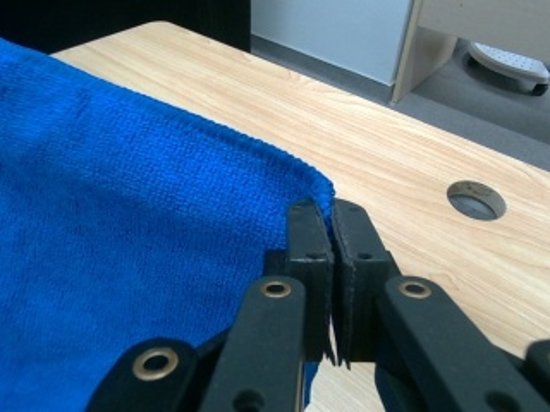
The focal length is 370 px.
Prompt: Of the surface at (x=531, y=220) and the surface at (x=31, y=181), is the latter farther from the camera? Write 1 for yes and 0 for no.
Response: 0

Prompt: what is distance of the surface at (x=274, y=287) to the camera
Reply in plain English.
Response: In this image, the depth of the surface at (x=274, y=287) is roughly 0.071 metres.

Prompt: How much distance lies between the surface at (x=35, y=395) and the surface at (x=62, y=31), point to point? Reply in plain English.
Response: Straight-line distance, the surface at (x=35, y=395) to the surface at (x=62, y=31): 1.252 metres.

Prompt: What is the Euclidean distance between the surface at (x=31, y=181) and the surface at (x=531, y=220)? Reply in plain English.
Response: The 3D distance between the surface at (x=31, y=181) and the surface at (x=531, y=220) comes to 0.348 metres.

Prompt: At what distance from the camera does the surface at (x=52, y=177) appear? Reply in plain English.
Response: The surface at (x=52, y=177) appears at a camera distance of 0.150 metres.

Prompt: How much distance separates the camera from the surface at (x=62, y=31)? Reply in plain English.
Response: The surface at (x=62, y=31) lies at roughly 1.120 metres from the camera.

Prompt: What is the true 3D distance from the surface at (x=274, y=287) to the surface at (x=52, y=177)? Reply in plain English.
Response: A straight line from the surface at (x=274, y=287) to the surface at (x=52, y=177) would be 0.121 metres long.

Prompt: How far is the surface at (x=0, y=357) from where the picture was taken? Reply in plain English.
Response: The camera is separated from the surface at (x=0, y=357) by 0.162 metres.

